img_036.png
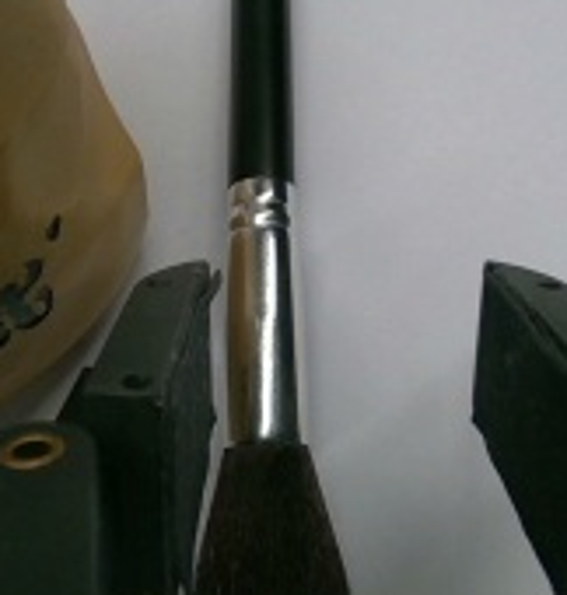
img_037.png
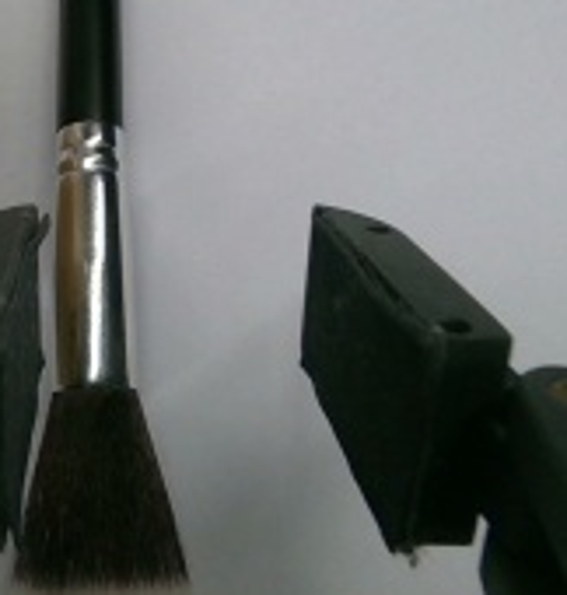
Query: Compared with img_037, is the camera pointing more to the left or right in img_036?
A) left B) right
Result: A
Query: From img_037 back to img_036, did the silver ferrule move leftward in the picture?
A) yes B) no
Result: B
